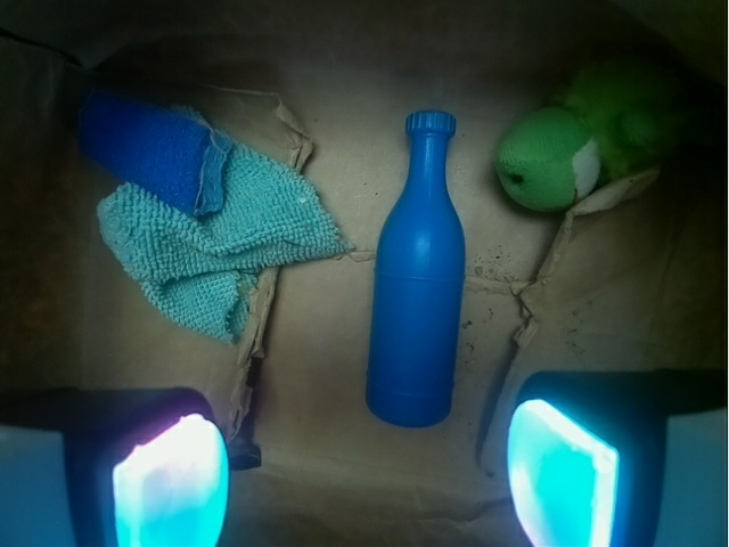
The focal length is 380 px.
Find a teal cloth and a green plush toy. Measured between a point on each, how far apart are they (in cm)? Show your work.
Teal cloth: at (196, 267), depth ≈ 14.1 cm
Green plush toy: at (619, 120), depth ≈ 11.2 cm
Offset in the image plane ≈ 15.0 cm
Depth offset = 14.1 - 11.2 = 2.9 cm
Total distance = sqrt(offset in the image plane^2 + depth offset^2) = sqrt(15.0^2 + 2.9^2) = 15.3 cm
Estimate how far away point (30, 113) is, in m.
0.13
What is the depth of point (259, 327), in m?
0.15
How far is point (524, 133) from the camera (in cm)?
12.2
